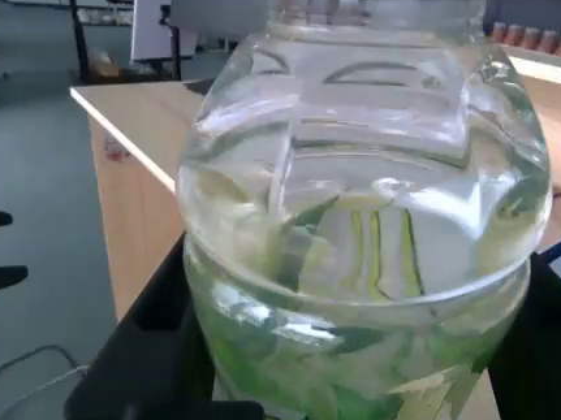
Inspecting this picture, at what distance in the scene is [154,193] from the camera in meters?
1.04

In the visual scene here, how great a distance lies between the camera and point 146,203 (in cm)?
105.4

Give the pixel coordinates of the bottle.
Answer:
(369, 245)

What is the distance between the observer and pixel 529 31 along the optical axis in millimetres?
1671

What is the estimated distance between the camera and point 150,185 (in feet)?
3.37

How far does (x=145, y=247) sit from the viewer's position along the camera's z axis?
111.2 cm

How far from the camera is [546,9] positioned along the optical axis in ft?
5.50

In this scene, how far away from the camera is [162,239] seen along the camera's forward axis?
1114mm

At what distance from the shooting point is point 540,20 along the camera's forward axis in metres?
1.71
